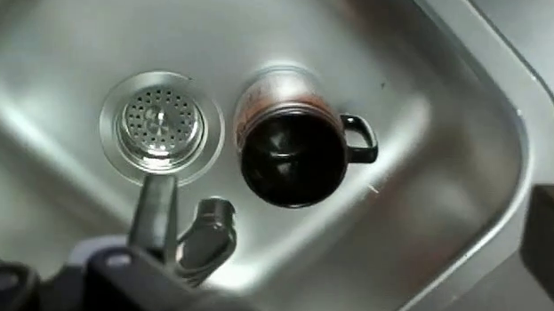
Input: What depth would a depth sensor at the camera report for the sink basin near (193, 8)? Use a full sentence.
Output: From the viewpoint of this photo, the sink basin near (193, 8) is 568 mm away.
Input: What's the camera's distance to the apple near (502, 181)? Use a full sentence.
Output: I can't spot any apple.
